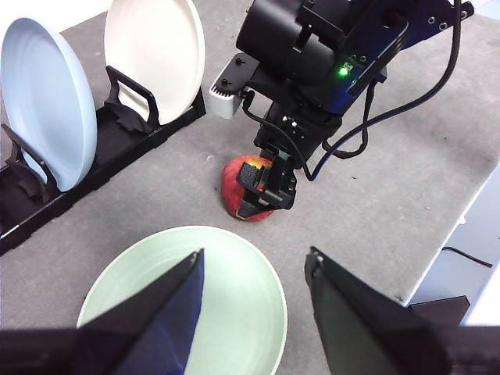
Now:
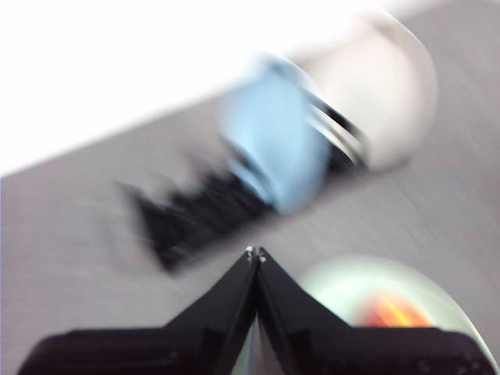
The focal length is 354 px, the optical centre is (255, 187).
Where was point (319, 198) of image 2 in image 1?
[116, 167]
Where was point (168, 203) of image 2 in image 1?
out of view
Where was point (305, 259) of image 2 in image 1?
[104, 237]
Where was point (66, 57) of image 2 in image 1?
out of view
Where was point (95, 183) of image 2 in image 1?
out of view
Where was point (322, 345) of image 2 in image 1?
on the gripper
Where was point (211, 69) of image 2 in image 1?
out of view
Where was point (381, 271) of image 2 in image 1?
[184, 226]
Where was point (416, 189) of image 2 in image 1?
[212, 137]
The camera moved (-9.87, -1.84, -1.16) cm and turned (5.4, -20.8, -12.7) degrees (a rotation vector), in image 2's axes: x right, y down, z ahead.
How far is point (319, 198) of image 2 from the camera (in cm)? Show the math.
Match in image 1: (116, 167)
Lens distortion: small
Corrected for the turn = (116, 167) rotated by (-5.4, 20.8, 12.7) degrees = (254, 186)
Shift in x = 254 − 319 = -65 px
Pixels from centre = 254 − 255 = -1 px
Depth = (focal length × move right − pixels from centre × move ahead) / shift = (354 × (-9.87) − (-1) × (-1.16)) / (-65) = (-3493.98 − 1.16) / (-65) = -3495.14 / (-65) = 53.8 cm
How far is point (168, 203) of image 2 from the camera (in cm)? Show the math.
Match in image 1: out of view, so can't triangulate
Depth ≈ 59.4 cm
